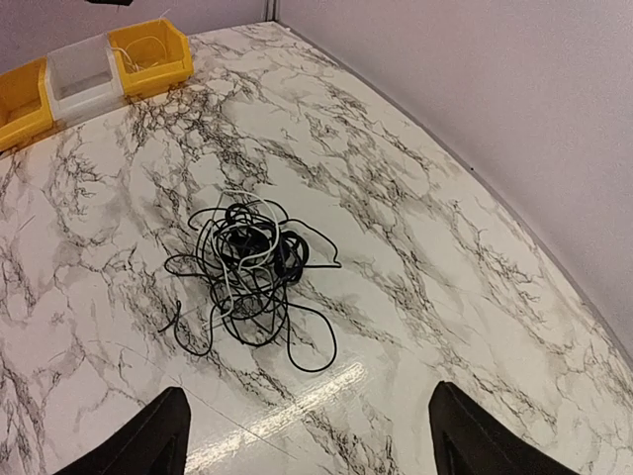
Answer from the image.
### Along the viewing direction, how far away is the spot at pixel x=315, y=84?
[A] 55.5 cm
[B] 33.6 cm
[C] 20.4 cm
[A]

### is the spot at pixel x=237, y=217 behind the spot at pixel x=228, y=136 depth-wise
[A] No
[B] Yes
[A]

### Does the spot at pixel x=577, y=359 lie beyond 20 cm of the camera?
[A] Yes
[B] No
[A]

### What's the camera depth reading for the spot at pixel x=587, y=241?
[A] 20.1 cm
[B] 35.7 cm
[B]

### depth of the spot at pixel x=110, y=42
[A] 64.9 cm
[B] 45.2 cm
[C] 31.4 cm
[B]

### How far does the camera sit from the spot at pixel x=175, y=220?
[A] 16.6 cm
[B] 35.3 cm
[B]

